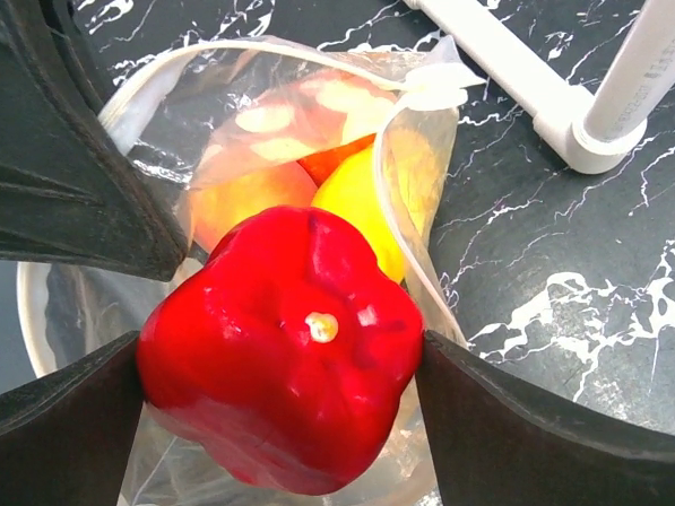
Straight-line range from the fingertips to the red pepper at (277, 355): 1.5 in.
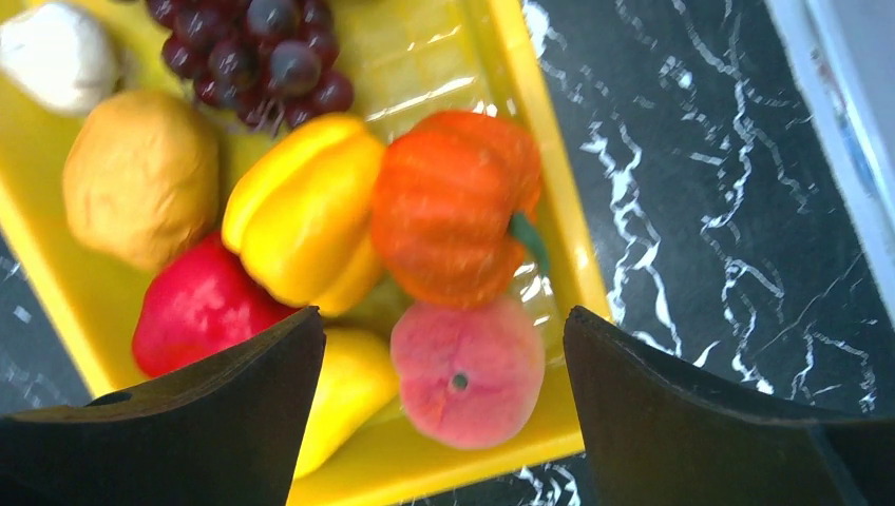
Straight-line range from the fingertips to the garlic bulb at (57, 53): 8.5 in.
